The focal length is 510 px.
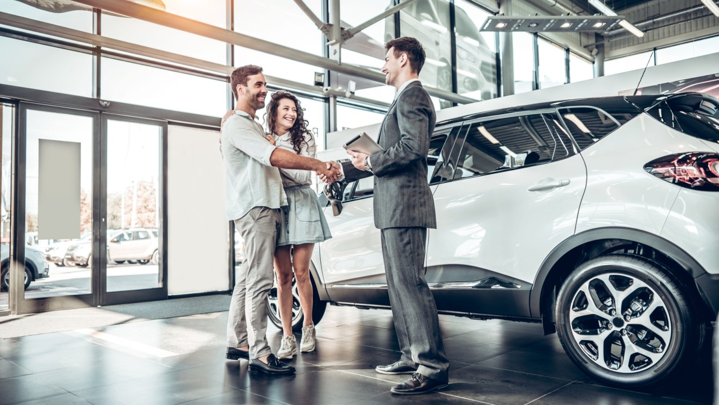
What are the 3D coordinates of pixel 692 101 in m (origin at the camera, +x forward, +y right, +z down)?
(2.28, 1.48, -0.44)

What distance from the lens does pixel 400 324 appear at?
8.04 feet

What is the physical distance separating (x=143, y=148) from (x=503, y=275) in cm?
531

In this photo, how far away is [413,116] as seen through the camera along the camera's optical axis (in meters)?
2.30

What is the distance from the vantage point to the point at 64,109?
5750 millimetres

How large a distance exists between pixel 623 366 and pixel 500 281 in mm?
621

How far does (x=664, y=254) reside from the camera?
2080 mm

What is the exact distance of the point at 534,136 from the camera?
101 inches

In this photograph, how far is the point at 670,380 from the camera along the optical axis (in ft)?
6.78

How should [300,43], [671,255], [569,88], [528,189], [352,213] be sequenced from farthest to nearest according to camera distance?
[300,43] > [569,88] > [352,213] > [528,189] > [671,255]

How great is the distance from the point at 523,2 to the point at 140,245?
10119mm

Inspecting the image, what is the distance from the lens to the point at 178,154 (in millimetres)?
6770

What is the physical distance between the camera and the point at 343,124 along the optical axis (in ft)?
28.5

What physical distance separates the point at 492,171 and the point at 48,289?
5304 mm

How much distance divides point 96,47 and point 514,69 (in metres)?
8.73

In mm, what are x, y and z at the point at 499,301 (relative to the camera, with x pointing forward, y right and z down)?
(2504, 680, 480)

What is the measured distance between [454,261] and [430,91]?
663 centimetres

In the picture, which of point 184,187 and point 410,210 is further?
point 184,187

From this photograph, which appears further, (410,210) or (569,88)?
(569,88)

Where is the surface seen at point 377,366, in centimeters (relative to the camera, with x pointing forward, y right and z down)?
(275, 10, 87)

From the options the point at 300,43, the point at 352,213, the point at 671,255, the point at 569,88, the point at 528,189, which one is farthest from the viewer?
the point at 300,43

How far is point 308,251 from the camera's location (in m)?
3.11

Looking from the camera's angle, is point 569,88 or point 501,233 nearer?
point 501,233
